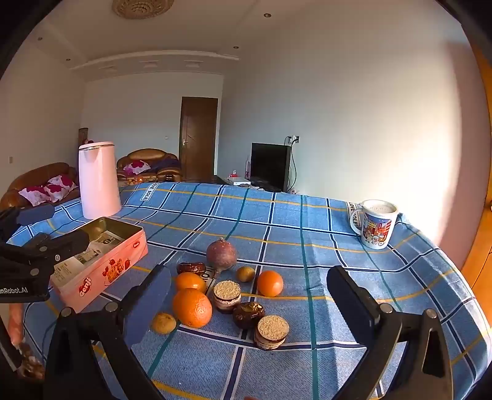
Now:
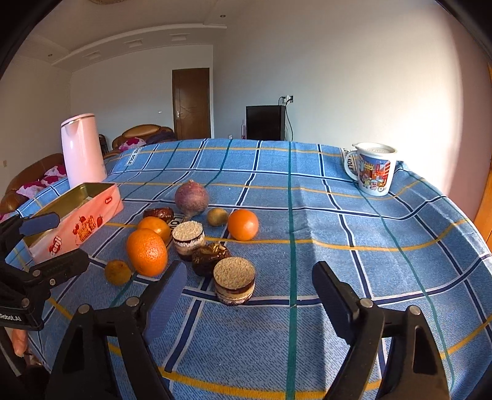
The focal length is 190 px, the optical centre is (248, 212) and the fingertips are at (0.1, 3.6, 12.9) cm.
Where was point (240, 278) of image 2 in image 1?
[279, 332]
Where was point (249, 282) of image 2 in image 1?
[285, 335]
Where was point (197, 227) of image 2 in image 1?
[236, 287]
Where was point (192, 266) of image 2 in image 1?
[234, 320]
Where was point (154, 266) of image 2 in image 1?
[203, 322]
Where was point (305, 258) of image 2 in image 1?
[320, 312]
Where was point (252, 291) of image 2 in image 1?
[284, 339]
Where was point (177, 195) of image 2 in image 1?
[209, 252]
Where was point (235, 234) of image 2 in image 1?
[264, 292]
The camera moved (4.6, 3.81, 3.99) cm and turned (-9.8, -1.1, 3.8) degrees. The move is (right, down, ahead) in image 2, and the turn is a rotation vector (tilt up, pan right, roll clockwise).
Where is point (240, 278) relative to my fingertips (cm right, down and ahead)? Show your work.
Same point in image 1: (279, 332)
Lens distortion: too large to triangulate
Estimated depth ≈ 13.4 cm
Right of the camera ≈ -0.6 cm
Down from the camera ≈ 4.9 cm
From the fingertips = (right, down, depth) - fingertips = (-0.6, 4.9, 13.4) - (0.1, 3.6, 12.9) = (-0.7, 1.3, 0.5) cm
Is that point where the fingertips would close? maybe
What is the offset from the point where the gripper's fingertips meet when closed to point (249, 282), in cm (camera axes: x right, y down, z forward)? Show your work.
Same point in image 1: (285, 335)
Lens distortion: too large to triangulate
Estimated depth ≈ 13.2 cm
Right of the camera ≈ 0.1 cm
Down from the camera ≈ 5.2 cm
From the fingertips = (right, down, depth) - fingertips = (0.1, 5.2, 13.2) - (0.1, 3.6, 12.9) = (0.0, 1.6, 0.3) cm
Is that point where the fingertips would close? maybe
